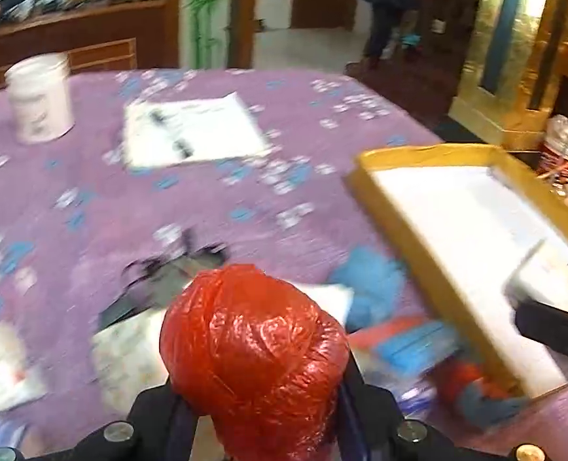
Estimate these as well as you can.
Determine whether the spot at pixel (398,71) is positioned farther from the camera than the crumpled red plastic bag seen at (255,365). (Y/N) Y
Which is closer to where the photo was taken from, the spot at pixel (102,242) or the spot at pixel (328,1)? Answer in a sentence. The spot at pixel (102,242) is nearer the lens.
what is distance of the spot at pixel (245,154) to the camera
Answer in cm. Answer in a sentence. The camera is 47.9 cm from the spot at pixel (245,154).
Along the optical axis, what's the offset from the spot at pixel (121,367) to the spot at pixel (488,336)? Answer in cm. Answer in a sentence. The spot at pixel (488,336) sits 5.6 cm further back.
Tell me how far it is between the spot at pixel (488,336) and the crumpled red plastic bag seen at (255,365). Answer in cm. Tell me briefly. 22.8 cm
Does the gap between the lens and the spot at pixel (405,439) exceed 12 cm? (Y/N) N
